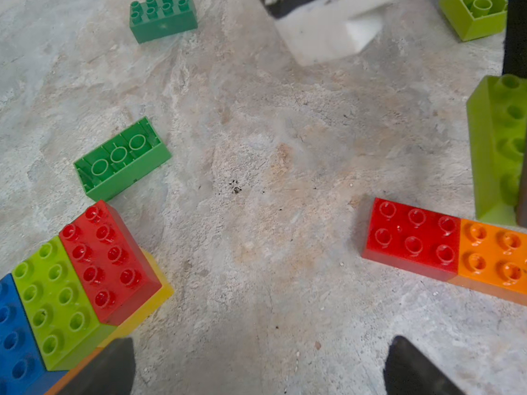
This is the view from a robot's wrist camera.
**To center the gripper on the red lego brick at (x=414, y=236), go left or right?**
Right, judging by the image.

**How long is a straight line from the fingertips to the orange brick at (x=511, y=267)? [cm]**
roughly 14.5 centimeters

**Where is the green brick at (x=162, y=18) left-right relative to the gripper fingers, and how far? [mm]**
Roughly 94 millimeters to the left for the green brick at (x=162, y=18).

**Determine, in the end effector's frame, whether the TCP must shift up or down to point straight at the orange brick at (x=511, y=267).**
For pointing at the orange brick at (x=511, y=267), the required vertical shift in the gripper frame is down.

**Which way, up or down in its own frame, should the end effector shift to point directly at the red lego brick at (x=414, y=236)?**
To aim directly at the red lego brick at (x=414, y=236), the end effector must shift, in its own frame, down.

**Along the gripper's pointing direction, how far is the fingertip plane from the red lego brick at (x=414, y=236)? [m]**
Around 0.079 meters to go.

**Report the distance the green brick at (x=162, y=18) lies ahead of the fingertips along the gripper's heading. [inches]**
The green brick at (x=162, y=18): 10.4 inches.

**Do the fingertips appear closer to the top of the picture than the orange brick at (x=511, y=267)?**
No.

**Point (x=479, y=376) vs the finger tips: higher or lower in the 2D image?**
Point (x=479, y=376) is lower in the 2D image.

